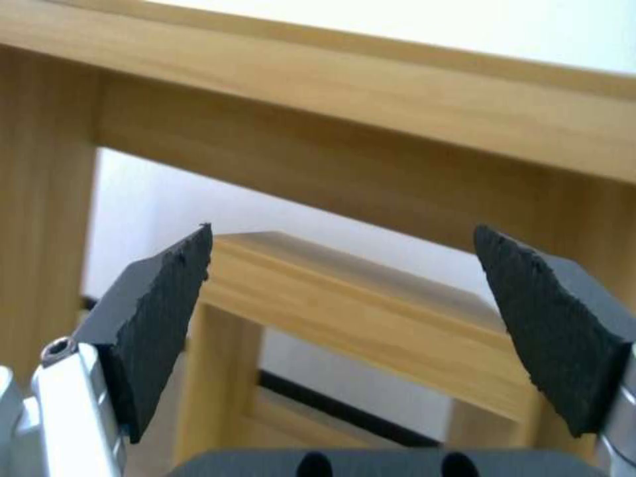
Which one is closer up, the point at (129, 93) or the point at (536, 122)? The point at (536, 122)
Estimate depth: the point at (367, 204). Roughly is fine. Approx. 782 mm
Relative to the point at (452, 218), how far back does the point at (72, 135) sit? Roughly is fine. Approx. 144 mm
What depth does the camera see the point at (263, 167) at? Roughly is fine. Approx. 840 mm
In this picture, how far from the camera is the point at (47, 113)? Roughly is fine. Approx. 810 mm
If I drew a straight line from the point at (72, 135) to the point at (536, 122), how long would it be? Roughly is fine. Approx. 1078 mm
